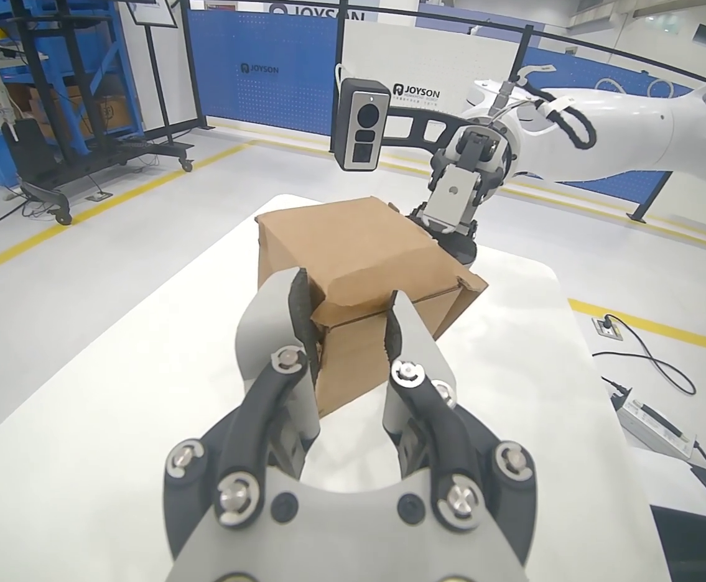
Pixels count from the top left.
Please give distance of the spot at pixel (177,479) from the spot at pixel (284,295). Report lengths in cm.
around 6.2 cm
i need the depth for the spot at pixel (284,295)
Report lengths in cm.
around 10.7 cm
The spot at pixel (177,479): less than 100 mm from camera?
yep
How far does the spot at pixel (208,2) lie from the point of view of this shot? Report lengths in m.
around 2.642 m
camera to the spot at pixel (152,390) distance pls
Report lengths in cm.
around 27.9 cm
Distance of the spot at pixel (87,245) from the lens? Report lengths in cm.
around 141.0 cm
